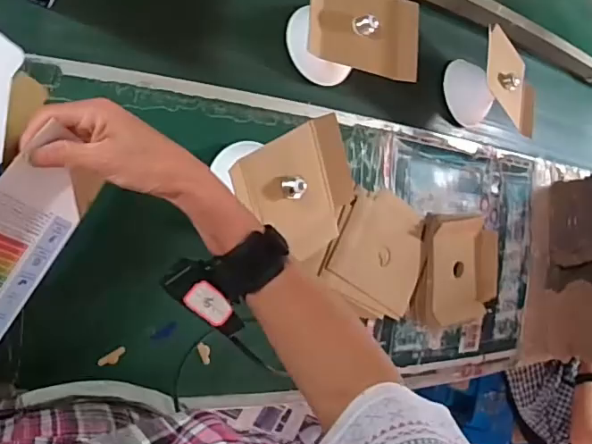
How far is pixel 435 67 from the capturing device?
36.71 inches

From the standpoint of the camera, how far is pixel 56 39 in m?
0.575

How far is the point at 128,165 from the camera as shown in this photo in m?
0.381

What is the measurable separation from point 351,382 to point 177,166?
20.9cm

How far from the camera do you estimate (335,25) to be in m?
0.668

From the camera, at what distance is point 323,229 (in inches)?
26.50

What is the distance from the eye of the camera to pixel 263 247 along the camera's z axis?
1.332 ft

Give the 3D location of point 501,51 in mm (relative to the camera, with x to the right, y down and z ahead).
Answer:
(366, -259, 855)

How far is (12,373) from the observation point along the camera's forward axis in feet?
1.838

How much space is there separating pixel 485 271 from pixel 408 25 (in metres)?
0.416

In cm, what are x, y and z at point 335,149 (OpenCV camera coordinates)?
(5.0, -8.6, 67.6)

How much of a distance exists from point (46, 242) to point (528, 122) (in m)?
0.805

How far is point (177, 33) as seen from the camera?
25.88 inches

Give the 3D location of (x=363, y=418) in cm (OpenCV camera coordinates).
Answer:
(5.4, 13.0, 35.6)

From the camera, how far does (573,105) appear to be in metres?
1.180
